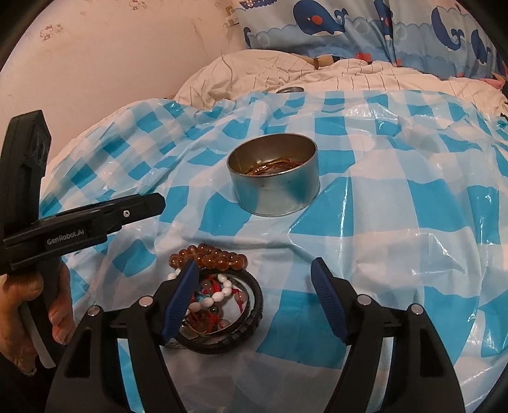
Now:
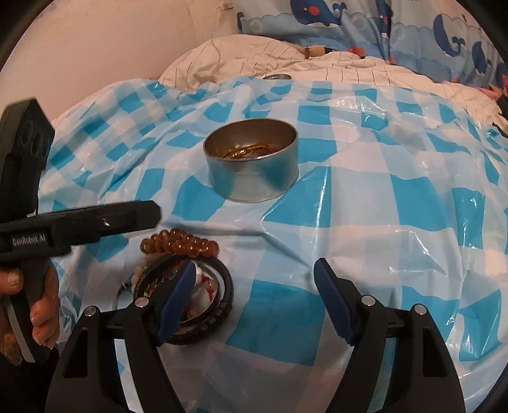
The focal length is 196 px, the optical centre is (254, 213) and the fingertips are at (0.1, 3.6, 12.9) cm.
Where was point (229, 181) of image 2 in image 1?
[254, 196]
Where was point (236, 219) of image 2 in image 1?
[263, 232]
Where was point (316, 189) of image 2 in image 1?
[338, 199]
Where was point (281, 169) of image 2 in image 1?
[303, 182]
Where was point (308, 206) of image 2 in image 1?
[331, 216]
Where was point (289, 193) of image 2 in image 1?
[312, 205]
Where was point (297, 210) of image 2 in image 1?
[322, 221]
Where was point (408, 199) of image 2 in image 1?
[425, 202]
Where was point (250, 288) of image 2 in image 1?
[280, 297]
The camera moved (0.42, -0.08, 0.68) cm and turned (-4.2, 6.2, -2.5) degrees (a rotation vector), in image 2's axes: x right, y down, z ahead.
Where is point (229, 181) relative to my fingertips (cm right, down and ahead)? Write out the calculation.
Match in image 1: (254, 196)
Lens distortion: small
With the camera's turn undone = (254, 196) rotated by (4.2, -6.2, 2.5) degrees = (234, 181)
Disparity in x = 234 - 229 = 5 px, too small to triangulate
Depth ≈ 18.2 cm
Right of the camera = (x - centre x) · depth / focal length = (229 - 254) · 18.2 / 196 = -2.3 cm
Down from the camera = (y - centre y) · depth / focal length = (181 - 213) · 18.2 / 196 = -3.0 cm
Offset = (right, down, depth) - fingertips = (-2.3, -3.0, 18.2) - (0.1, 3.6, 12.9) = (-2.4, -6.6, 5.3) cm
Between the fingers? no
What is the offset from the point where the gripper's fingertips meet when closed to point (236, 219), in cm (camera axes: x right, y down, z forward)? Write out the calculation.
Match in image 1: (263, 232)
Lens distortion: small
With the camera's turn undone = (263, 232) rotated by (4.2, -6.2, 2.5) degrees = (241, 217)
Disparity in x = 241 - 236 = 5 px, too small to triangulate
Depth ≈ 16.9 cm
Right of the camera = (x - centre x) · depth / focal length = (236 - 254) · 16.9 / 196 = -1.6 cm
Down from the camera = (y - centre y) · depth / focal length = (219 - 213) · 16.9 / 196 = 0.5 cm
Offset = (right, down, depth) - fingertips = (-1.6, 0.5, 16.9) - (0.1, 3.6, 12.9) = (-1.7, -3.1, 4.0) cm
Between the fingers? no
